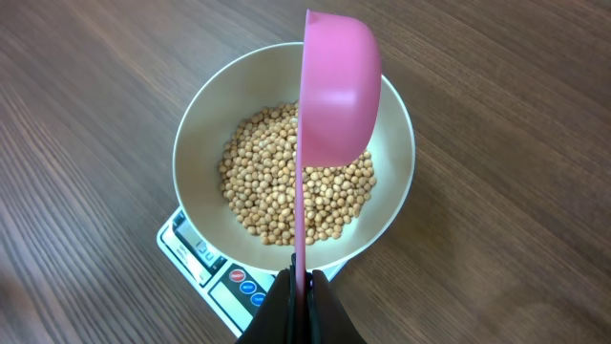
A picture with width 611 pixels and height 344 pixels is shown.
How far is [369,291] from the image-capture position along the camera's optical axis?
0.273 m

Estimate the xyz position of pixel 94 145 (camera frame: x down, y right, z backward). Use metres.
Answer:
(-0.030, -0.239, -0.354)

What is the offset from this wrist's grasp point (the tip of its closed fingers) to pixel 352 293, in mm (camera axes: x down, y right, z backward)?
(74, 45, -180)

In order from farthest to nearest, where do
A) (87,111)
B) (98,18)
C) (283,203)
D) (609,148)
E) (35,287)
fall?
1. (98,18)
2. (87,111)
3. (35,287)
4. (609,148)
5. (283,203)

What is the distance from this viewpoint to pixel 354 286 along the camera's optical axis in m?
0.276

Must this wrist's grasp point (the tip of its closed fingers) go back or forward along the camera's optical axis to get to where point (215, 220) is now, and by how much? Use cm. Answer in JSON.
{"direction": "forward", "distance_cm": 13.4}

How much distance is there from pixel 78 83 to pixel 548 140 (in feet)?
1.727

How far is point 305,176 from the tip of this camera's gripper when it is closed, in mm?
156

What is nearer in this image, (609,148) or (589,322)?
(589,322)

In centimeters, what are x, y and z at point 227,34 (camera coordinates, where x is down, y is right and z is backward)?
(-16.5, -9.0, -37.3)

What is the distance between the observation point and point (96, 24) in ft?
1.337

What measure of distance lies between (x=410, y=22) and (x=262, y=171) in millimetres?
245

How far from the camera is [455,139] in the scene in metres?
0.301

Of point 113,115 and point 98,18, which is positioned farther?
point 98,18

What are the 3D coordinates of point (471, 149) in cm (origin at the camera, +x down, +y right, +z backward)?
(-2.1, 16.2, -29.6)

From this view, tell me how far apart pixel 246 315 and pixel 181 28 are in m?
0.343

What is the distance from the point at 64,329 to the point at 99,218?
0.110 meters

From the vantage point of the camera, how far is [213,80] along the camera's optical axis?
23.4 cm

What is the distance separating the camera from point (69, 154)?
0.356 meters

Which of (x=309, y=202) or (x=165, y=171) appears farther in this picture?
(x=165, y=171)

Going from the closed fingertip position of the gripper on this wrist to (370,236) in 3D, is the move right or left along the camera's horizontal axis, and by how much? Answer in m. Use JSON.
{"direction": "right", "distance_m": 0.043}

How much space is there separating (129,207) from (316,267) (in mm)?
238

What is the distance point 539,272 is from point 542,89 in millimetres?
176

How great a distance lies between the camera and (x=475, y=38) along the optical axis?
0.328 m

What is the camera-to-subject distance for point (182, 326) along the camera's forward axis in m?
0.286

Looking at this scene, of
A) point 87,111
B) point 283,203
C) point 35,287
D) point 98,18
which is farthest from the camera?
point 98,18

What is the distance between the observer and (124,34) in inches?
15.58
